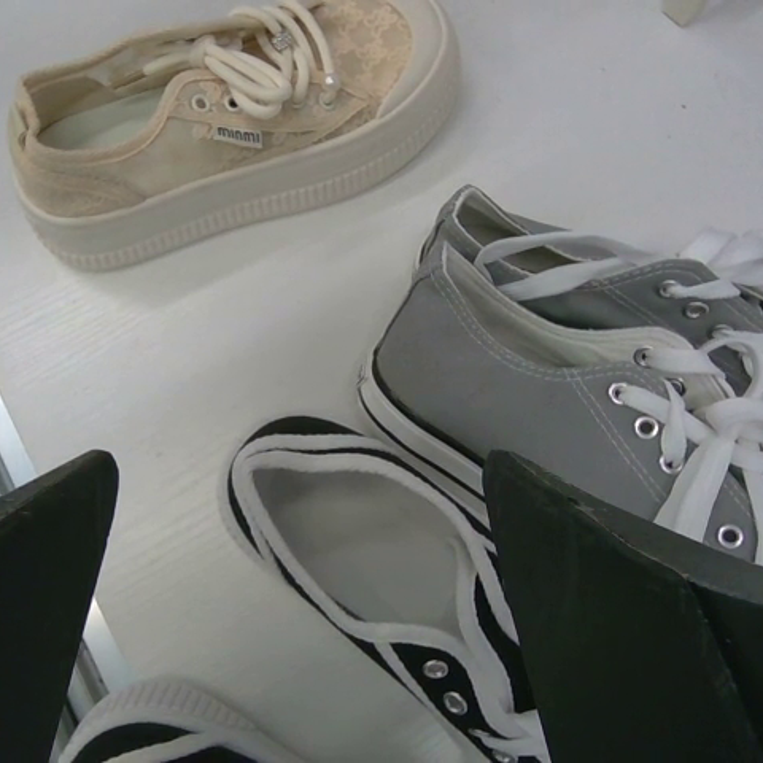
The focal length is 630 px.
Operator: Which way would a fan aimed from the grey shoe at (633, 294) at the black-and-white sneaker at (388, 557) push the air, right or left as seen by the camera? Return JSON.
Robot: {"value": "left"}
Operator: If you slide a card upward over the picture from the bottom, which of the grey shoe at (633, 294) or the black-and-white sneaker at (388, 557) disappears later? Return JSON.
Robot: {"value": "the grey shoe"}
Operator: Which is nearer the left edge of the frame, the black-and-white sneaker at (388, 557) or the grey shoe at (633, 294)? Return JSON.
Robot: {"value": "the black-and-white sneaker"}
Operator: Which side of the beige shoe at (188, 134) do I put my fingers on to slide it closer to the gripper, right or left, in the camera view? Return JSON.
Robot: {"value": "left"}
